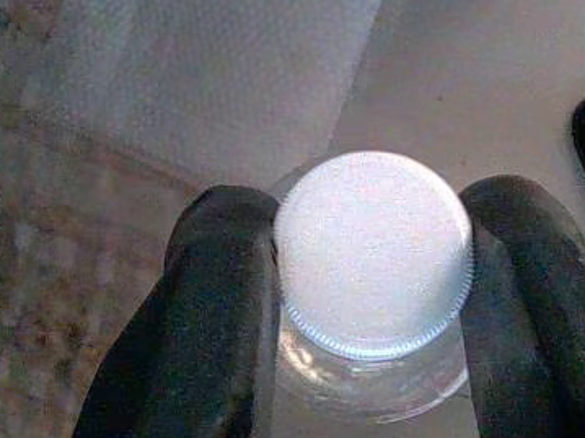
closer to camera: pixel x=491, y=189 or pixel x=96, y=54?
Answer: pixel x=491, y=189
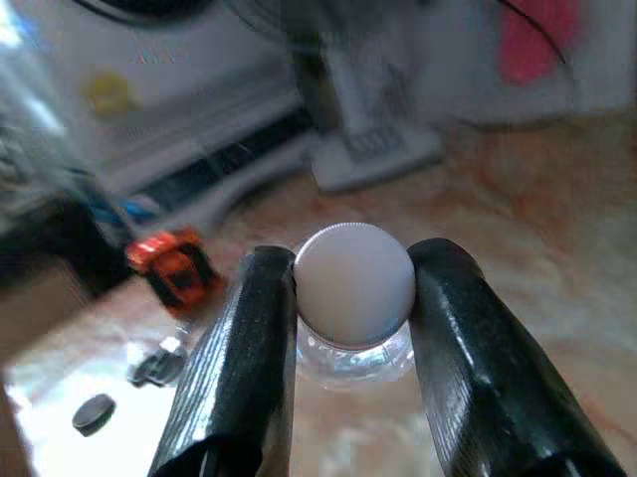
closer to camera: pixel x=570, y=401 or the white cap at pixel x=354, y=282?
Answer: pixel x=570, y=401
